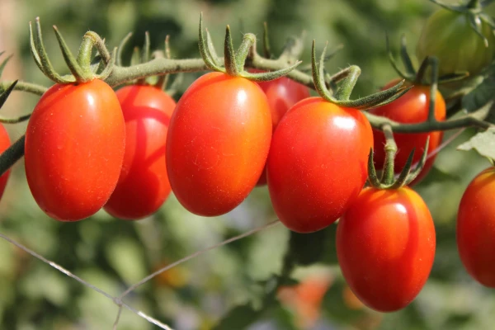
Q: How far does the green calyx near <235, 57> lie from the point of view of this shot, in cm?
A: Maybe 29.2 centimetres.
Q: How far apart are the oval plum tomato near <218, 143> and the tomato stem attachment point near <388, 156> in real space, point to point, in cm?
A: Straight line: 5.9 centimetres.
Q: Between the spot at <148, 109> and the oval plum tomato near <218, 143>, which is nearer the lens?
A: The oval plum tomato near <218, 143> sits closer.
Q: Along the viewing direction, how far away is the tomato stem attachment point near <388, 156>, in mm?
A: About 309 millimetres from the camera.
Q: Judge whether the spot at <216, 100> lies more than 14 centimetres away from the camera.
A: yes
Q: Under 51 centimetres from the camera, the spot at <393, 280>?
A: yes
